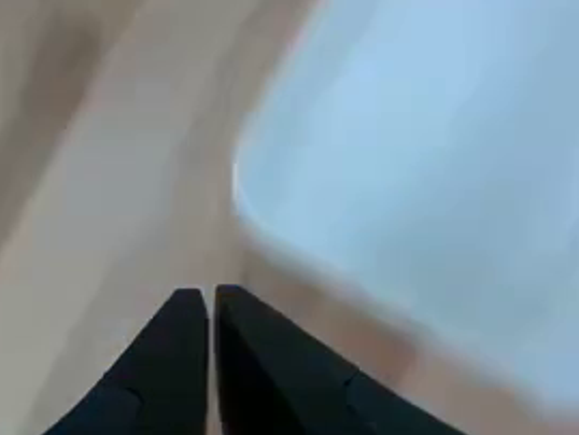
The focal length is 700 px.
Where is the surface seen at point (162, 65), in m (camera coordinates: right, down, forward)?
(-0.054, -0.064, 0.290)

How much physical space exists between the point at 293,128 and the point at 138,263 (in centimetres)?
8.6

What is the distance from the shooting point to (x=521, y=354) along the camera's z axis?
1.005 feet

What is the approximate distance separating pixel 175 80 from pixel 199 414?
0.785 ft

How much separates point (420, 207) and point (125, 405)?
0.245 metres

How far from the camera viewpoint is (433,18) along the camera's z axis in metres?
0.302

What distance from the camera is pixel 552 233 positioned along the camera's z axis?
1.007 ft

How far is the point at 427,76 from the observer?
0.990 ft

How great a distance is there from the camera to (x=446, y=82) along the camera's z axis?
0.303 m

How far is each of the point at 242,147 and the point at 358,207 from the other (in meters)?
0.053

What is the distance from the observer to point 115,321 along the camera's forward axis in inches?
11.36

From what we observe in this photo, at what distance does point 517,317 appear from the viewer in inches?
12.03

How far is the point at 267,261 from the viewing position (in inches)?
11.64

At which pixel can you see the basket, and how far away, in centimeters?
(481, 125), 30.4 centimeters

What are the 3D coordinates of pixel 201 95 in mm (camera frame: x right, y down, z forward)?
(-38, -51, 292)
